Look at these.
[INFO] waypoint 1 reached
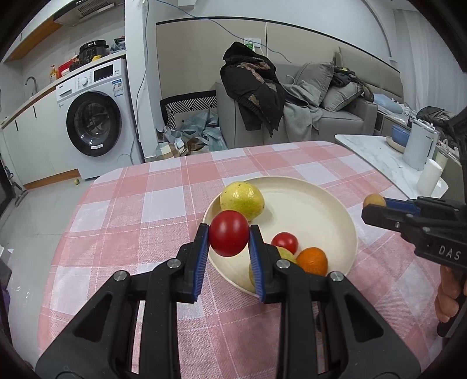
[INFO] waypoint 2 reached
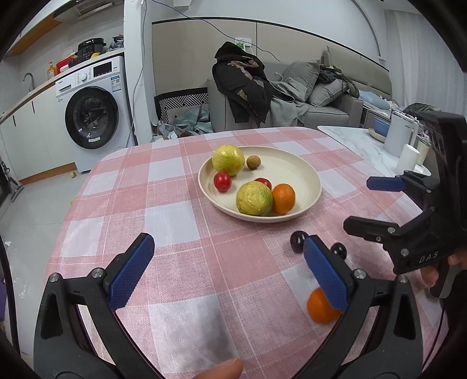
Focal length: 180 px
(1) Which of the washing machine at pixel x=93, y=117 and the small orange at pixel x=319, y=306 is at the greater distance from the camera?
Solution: The washing machine is further away.
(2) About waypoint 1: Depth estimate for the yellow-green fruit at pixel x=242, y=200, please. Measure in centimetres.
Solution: Roughly 20.9 centimetres from the viewpoint.
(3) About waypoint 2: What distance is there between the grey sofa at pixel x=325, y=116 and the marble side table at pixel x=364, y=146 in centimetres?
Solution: Straight line: 67.7 centimetres.
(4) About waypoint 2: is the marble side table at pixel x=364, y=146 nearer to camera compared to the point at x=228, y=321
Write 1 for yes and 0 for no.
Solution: 0
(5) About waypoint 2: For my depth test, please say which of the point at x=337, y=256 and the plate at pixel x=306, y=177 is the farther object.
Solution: The plate at pixel x=306, y=177 is further.
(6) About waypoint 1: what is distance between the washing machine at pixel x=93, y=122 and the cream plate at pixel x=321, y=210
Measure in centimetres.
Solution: ~157.1 centimetres
